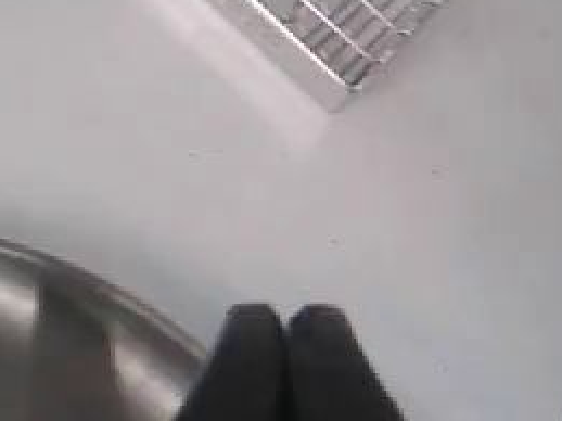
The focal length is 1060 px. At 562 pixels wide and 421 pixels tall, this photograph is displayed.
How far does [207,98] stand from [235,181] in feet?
0.12

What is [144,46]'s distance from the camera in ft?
1.30

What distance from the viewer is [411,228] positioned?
1.355ft

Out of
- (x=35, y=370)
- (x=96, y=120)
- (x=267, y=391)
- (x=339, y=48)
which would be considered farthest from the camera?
(x=339, y=48)

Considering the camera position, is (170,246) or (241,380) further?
(170,246)

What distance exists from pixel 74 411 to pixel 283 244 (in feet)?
0.35

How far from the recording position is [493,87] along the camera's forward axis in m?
0.50

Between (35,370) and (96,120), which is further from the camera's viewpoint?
(96,120)

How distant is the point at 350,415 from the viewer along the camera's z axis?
0.09m

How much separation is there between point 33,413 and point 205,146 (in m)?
0.13

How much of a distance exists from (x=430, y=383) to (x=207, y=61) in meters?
0.14

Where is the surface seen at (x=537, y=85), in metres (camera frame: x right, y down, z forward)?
(0.126, -0.061, 0.522)

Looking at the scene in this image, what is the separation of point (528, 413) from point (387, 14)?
0.611ft

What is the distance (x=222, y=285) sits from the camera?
0.35 m

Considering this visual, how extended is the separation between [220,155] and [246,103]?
33 mm

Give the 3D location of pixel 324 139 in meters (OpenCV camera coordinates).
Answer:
(0.017, -0.028, 0.418)

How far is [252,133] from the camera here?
0.40 m

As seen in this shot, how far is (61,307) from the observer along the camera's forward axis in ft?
0.99

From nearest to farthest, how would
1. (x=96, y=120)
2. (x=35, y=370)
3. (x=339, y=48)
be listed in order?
(x=35, y=370) < (x=96, y=120) < (x=339, y=48)

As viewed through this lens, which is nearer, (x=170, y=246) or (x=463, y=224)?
(x=170, y=246)

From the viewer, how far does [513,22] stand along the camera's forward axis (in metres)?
0.55

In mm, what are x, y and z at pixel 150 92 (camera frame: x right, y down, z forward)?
(-47, -43, 385)

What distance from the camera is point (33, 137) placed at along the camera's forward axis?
0.34 m
